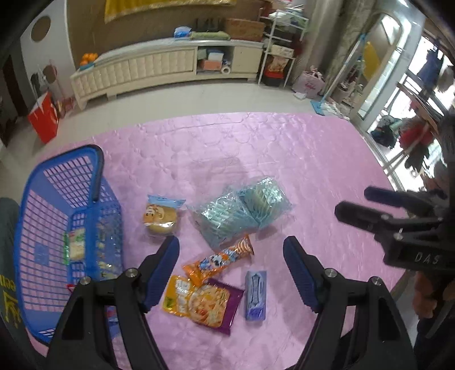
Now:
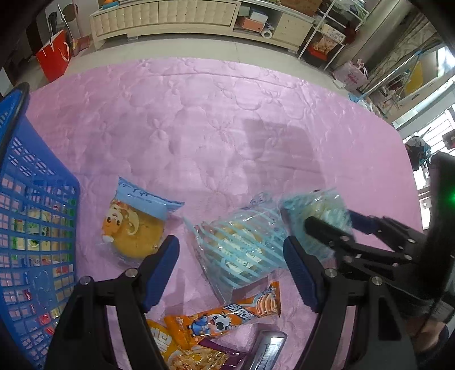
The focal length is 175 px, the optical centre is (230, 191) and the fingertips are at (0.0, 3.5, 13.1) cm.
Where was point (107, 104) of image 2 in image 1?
[125, 157]
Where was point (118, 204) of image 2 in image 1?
[151, 206]
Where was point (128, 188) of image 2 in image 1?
[155, 197]
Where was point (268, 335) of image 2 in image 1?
[252, 272]
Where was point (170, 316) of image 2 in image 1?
[186, 265]
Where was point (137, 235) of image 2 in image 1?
[163, 219]
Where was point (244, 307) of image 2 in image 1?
[228, 248]
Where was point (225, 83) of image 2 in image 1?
[196, 132]
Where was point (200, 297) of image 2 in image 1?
[203, 251]
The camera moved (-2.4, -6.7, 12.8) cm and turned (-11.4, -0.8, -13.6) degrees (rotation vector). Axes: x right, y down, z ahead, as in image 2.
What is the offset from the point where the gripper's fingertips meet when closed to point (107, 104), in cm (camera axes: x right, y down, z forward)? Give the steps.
Match in image 1: (125, 157)
Lens distortion: too large to triangulate
Estimated depth ≈ 16.6 cm
Right of the camera ≈ -16.3 cm
Down from the camera ≈ -11.5 cm
Offset = (right, down, depth) - fingertips = (-16.3, -11.5, 16.6) - (0.0, 3.5, 13.1) = (-16.3, -15.0, 3.5) cm
If I closed now, would that point be between the fingertips? no
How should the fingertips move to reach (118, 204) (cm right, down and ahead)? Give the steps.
Match in image 1: (151, 206)
Lens distortion: large, but it has little effect on this depth
Without the rotation = (151, 206) rotated by (11.4, 0.8, 13.6) degrees = (156, 152)
Disparity in y = 152 - 204 = -52 px
Pixels from centre = 152 - 191 = -39 px
Depth = (focal length * move down - pixels from centre * move ahead) / disparity = (175 * (-6.7) - (-39) * 12.8) / (-52) = (-1172.5 - (-499.2)) / (-52) = -673.3 / (-52) = 12.9 cm
Right of the camera ≈ -9.8 cm
Down from the camera ≈ 1.2 cm
Offset = (right, down, depth) - fingertips = (-9.8, 1.2, 12.9) - (0.0, 3.5, 13.1) = (-9.8, -2.3, -0.2) cm
If I closed now, would that point be between the fingertips? no
